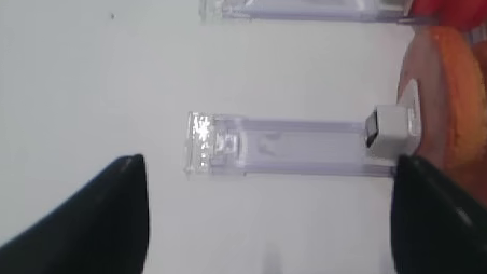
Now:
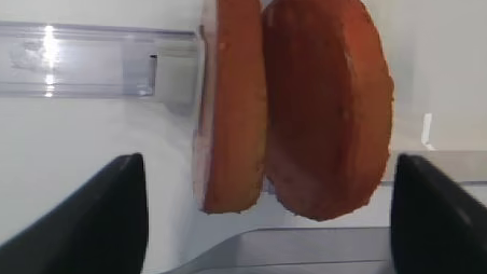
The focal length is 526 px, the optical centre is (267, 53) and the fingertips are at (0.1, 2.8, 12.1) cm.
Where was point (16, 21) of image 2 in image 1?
[260, 120]
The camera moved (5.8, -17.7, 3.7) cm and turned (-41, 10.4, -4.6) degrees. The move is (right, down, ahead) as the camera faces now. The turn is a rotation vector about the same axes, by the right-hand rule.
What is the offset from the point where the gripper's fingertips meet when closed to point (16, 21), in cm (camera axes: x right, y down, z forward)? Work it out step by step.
Match in image 1: (260, 120)
Lens distortion: small
Without the rotation = (260, 120) rotated by (41, -10.4, 4.6) degrees = (159, -308)
Shift in y = -308 - 21 = -329 px
Pixels from centre = -308 - 53 = -361 px
Depth = (focal length * move down - pixels from centre * move ahead) / shift = (526 * (-17.7) - (-361) * 3.7) / (-329) = (-9310.2 - (-1335.7)) / (-329) = -7974.5 / (-329) = 24.2 cm
Right of the camera ≈ -11.4 cm
Down from the camera ≈ -1.5 cm
Offset = (right, down, depth) - fingertips = (-11.4, -1.5, 24.2) - (0.1, 2.8, 12.1) = (-11.5, -4.3, 12.1) cm
If I closed now, would that point be between the fingertips? no
